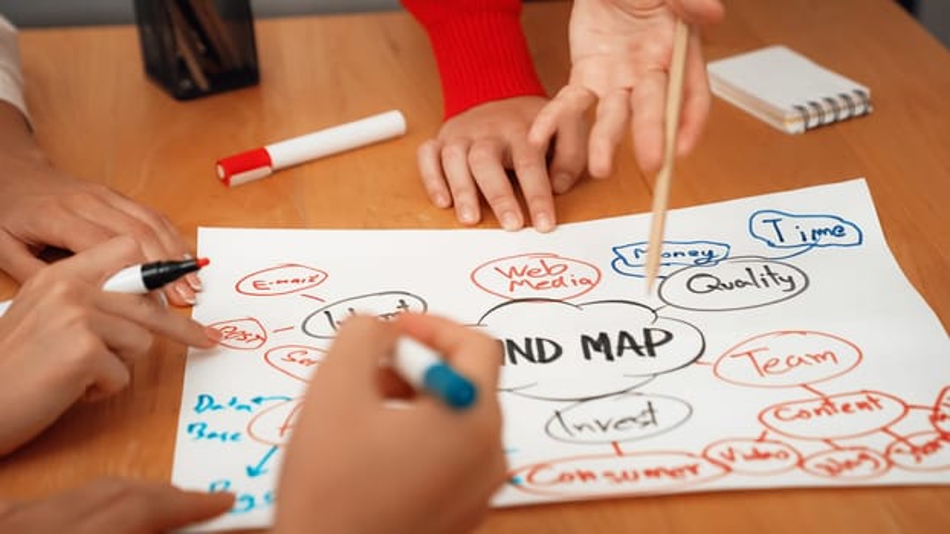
**Work out whether the wooden pencil seen at (666, 151) or the spiral notebook seen at (787, 89) is the more distant one. Return JSON.**
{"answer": "spiral notebook"}

**how far behind the blue marker seen at (432, 374), depth-wise, is the red marker seen at (309, 147)? (Unit: centimetres) Return JSON.**
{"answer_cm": 47.7}

**What's the range from the camera to point (885, 340)? (Unit: centimetres) Return JSON.**
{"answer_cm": 96.6}

**I want to know how far point (61, 232) is from the camera. (Unit: centimetres) Return JSON.**
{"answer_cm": 107.4}

**Could you estimate how far point (802, 429) is from the camera? (Unit: centimetres) Return JSON.**
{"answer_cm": 90.8}

**Need depth of point (93, 269) from the camera. (Unit: centimetres) Return JSON.**
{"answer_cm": 97.6}

**Q: distance between the wooden pencil seen at (666, 151) and point (61, 232)? (Unit: centimetres) Return JSON.**
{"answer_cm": 39.3}

**Please give distance of the spiral notebook seen at (787, 89) from the blue marker seen at (432, 374). (Unit: centimetres) Return JSON.**
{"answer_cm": 60.3}

